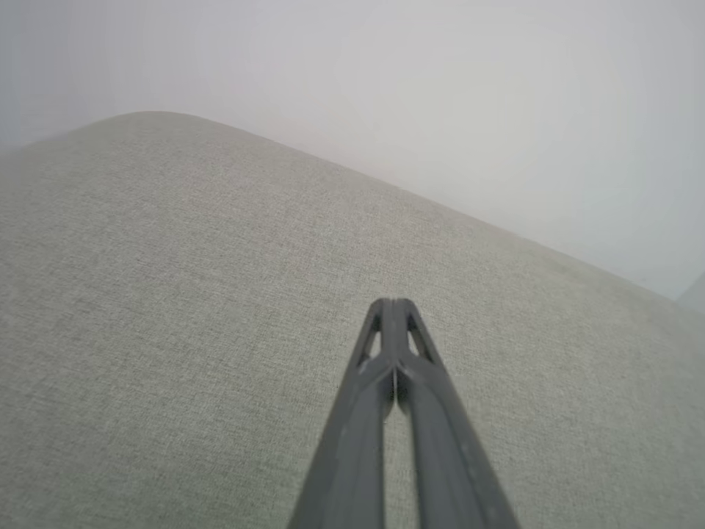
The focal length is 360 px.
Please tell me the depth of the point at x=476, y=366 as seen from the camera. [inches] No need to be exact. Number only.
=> 10
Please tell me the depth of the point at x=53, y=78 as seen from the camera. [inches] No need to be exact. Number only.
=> 26
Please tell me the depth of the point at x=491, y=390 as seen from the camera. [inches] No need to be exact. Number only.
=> 10
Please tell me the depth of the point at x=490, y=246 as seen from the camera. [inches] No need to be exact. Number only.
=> 16
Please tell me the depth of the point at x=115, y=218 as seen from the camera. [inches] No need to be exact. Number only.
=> 11
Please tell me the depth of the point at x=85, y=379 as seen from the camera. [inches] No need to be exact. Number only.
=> 8
